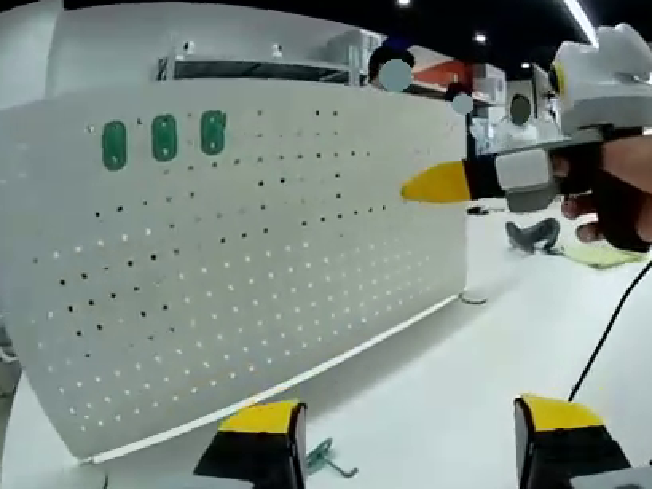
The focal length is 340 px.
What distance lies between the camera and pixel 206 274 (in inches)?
13.36

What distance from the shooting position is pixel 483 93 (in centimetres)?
420.3

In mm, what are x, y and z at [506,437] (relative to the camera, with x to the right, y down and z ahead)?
(172, 201, 266)

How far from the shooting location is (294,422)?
0.10m

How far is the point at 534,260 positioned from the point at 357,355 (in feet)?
1.93

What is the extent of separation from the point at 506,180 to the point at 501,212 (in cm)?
145.9

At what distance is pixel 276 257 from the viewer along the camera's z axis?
38.5 centimetres

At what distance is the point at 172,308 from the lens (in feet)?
1.05

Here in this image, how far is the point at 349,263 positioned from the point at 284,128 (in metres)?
0.20

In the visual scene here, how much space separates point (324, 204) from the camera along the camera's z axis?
41.0 centimetres

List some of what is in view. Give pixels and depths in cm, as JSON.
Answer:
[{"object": "white table", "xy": [412, 461], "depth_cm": 26.8}, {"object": "white perforated mounting plate", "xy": [204, 254], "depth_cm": 33.5}]

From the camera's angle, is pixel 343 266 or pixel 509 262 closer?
pixel 343 266

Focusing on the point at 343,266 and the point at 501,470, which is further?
the point at 343,266

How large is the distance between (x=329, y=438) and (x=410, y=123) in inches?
17.01

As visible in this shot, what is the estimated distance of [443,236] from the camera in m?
0.56

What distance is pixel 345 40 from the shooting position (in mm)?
2693

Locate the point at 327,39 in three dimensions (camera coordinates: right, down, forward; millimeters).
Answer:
(-94, -2145, 3088)

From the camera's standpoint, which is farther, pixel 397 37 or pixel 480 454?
pixel 397 37
